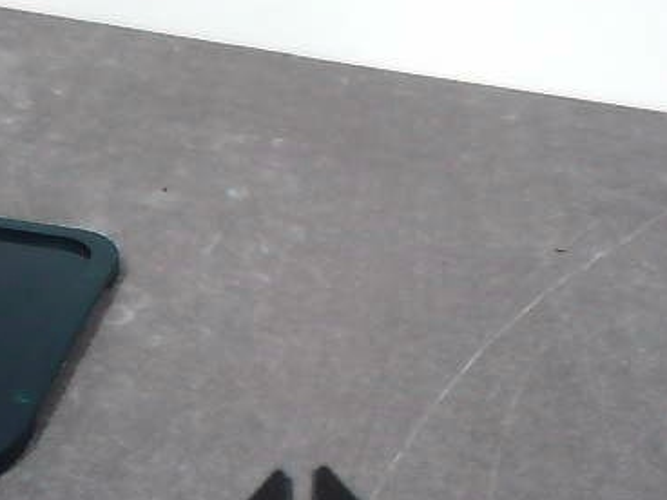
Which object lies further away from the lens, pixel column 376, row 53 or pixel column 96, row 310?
Pixel column 376, row 53.
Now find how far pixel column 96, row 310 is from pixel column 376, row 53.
16.9 inches.
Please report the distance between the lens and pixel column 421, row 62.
27.9 inches.
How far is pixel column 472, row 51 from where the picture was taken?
27.7 inches.
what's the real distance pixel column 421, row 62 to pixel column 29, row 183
15.0 inches.
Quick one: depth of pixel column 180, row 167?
19.0 inches.
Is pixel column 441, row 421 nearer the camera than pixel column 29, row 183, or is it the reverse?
Pixel column 441, row 421.
